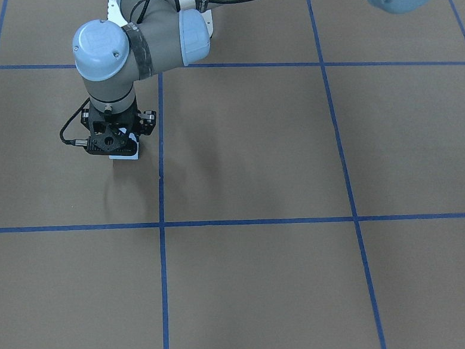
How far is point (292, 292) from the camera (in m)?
0.790
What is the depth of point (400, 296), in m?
0.796
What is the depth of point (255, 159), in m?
0.903
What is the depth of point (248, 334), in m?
0.756
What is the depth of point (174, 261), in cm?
80.5
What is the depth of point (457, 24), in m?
1.104
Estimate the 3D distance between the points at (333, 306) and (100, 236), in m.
0.470
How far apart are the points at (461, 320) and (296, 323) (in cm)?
31.7
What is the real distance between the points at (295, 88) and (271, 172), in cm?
23.9
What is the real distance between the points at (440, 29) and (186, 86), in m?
0.698
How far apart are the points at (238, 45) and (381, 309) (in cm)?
67.6
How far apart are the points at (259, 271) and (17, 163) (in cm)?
55.3
